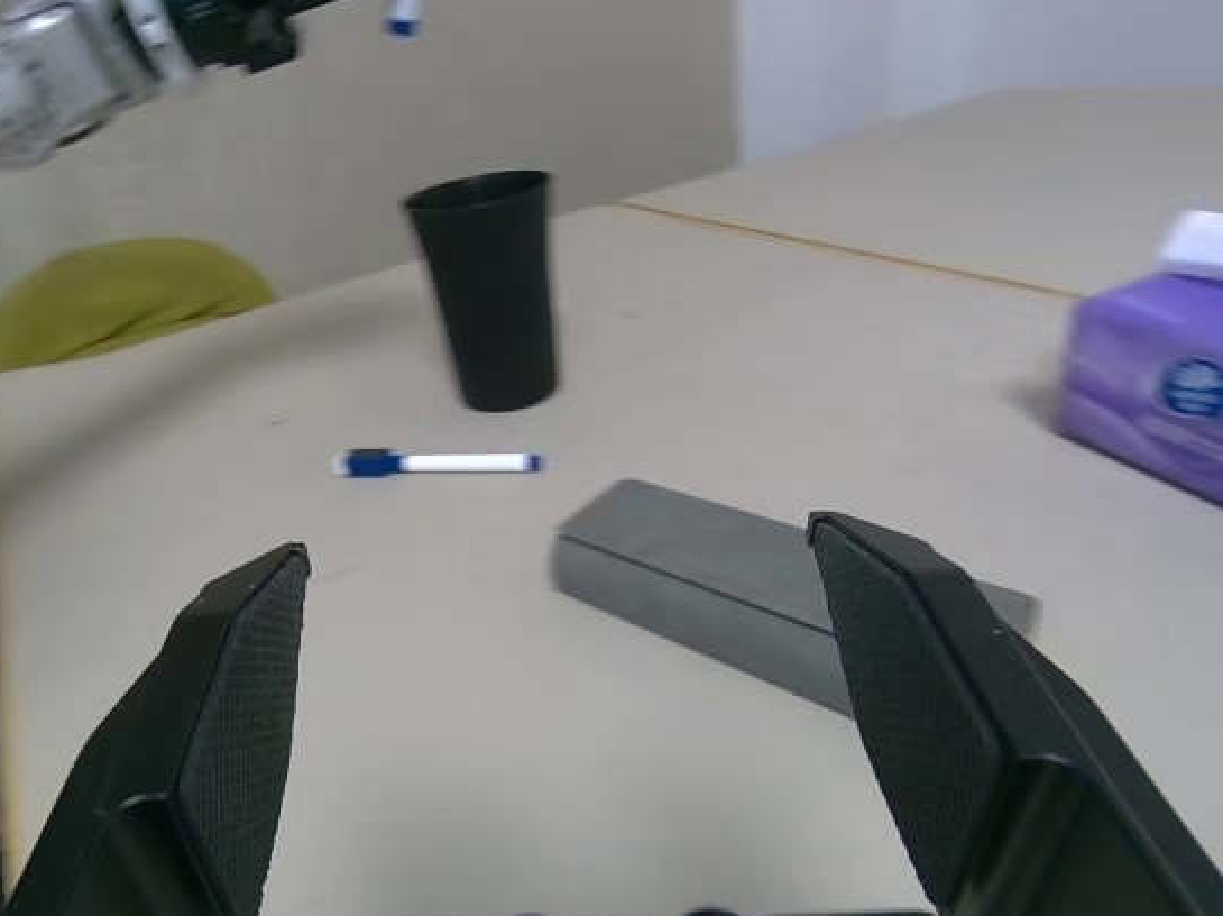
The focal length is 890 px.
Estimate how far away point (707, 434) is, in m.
0.443
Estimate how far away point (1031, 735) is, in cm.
7.9
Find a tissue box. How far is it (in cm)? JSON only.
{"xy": [1145, 349], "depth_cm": 33.4}
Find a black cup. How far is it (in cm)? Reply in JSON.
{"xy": [483, 225], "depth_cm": 45.4}
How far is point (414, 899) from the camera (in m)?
0.242
